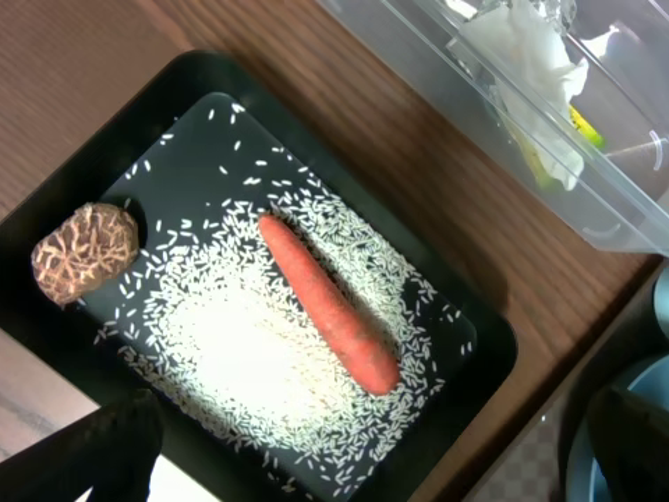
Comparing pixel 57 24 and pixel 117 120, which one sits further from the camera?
pixel 57 24

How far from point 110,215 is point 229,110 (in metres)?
0.10

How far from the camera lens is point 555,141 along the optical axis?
238 millimetres

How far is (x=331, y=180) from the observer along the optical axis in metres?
0.30

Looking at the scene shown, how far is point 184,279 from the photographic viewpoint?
0.963 ft

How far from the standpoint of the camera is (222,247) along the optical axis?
0.970ft

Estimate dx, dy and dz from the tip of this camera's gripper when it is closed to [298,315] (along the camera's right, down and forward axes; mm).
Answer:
(-30, 8, 204)

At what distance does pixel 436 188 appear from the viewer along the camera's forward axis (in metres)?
0.32

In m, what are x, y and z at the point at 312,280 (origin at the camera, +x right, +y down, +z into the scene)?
(-0.013, 0.019, 0.282)

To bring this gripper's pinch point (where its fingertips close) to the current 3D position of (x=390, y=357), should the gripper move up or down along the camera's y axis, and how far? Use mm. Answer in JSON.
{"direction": "down", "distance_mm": 33}

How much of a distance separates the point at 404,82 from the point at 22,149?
9.65 inches

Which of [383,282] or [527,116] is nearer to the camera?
[527,116]

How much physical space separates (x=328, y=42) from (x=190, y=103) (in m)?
0.10

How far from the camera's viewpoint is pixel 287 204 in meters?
0.30

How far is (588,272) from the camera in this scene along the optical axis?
326 millimetres

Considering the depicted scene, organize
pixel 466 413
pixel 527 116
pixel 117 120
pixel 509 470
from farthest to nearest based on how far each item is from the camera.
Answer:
pixel 509 470 > pixel 466 413 > pixel 117 120 > pixel 527 116

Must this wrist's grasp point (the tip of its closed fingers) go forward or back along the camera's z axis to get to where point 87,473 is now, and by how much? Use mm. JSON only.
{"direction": "back", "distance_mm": 20}

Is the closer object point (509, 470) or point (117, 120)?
point (117, 120)

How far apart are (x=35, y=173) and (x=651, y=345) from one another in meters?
0.44

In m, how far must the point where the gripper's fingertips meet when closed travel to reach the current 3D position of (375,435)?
0.23

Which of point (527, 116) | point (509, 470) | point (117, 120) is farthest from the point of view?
point (509, 470)

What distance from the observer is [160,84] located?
0.26 meters

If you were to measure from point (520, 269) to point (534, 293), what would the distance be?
0.82 inches

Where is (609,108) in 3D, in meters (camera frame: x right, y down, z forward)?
(0.212, -0.110, 0.328)

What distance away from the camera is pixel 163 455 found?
0.844ft

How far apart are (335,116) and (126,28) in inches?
5.54

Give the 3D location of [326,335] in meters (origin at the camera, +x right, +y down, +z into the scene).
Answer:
(-0.004, 0.052, 0.283)
